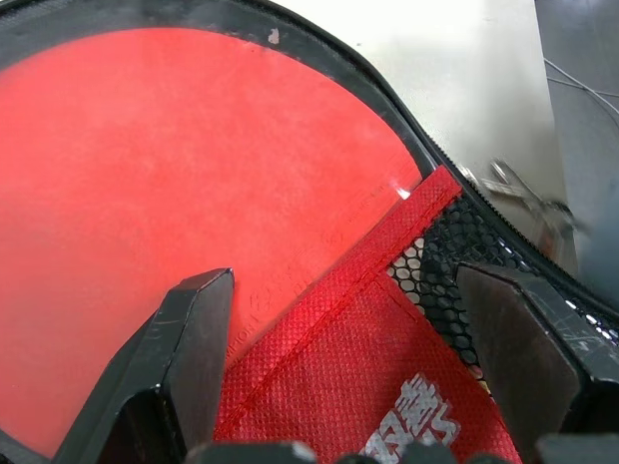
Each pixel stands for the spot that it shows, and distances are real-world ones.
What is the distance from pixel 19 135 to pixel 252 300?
86 millimetres

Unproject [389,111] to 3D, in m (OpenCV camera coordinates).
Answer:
(0.030, -0.045, 0.146)

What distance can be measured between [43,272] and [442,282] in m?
0.108

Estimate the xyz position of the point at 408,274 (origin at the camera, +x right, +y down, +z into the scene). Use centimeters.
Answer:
(2.9, 1.3, 11.4)

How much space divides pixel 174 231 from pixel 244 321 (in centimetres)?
3.3

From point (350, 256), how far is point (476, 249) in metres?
0.039

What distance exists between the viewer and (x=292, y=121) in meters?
0.137

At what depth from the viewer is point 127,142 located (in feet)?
0.390

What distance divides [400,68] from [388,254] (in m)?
0.113

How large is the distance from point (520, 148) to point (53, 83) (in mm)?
183

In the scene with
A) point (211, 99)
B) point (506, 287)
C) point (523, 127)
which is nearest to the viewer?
point (506, 287)

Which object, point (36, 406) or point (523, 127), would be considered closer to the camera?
point (36, 406)

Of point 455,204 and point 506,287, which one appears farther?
point 455,204

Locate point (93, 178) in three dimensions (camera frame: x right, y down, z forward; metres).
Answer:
(-0.063, -0.016, 0.112)

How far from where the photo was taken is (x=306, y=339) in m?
0.102

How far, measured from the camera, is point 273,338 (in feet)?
0.333

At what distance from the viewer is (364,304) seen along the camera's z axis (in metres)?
0.109

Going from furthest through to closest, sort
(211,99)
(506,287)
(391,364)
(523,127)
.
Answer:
(523,127)
(211,99)
(391,364)
(506,287)

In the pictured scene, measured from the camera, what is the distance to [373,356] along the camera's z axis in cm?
10.3

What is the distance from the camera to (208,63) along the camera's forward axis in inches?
5.53

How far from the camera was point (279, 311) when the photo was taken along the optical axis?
106mm

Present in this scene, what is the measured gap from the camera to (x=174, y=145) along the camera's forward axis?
12.2cm
